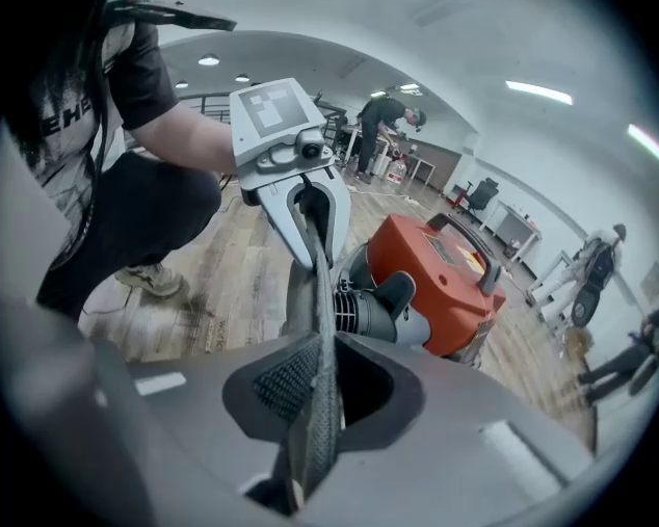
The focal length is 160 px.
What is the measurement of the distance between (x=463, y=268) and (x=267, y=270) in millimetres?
639

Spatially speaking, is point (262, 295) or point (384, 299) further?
point (262, 295)

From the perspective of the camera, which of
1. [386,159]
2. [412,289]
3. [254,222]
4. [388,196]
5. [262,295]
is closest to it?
[412,289]

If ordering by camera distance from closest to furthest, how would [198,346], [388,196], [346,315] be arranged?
[346,315]
[198,346]
[388,196]

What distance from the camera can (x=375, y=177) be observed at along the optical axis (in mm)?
2711

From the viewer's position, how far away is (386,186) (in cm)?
234.2

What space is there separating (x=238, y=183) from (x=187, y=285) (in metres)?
1.057

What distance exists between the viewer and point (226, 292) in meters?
0.514

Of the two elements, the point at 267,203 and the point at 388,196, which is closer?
the point at 267,203

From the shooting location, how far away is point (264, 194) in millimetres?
133

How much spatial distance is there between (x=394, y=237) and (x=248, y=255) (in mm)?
657

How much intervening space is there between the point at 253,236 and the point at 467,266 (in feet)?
2.754

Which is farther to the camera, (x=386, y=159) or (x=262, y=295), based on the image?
(x=386, y=159)

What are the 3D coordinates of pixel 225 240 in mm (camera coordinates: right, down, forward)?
(-517, -110, 684)

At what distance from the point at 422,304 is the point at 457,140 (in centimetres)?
613.9

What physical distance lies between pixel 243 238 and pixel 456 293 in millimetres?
834

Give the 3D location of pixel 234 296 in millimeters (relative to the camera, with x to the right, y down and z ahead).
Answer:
(-346, 123, 514)

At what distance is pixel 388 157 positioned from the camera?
2925mm

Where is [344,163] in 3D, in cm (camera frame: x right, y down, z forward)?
(29.2, -193.0, 269.0)

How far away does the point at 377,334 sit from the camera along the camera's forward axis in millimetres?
138

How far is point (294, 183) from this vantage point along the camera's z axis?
0.139 m

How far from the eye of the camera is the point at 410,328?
14.3 centimetres

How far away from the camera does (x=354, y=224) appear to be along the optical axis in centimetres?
110.7
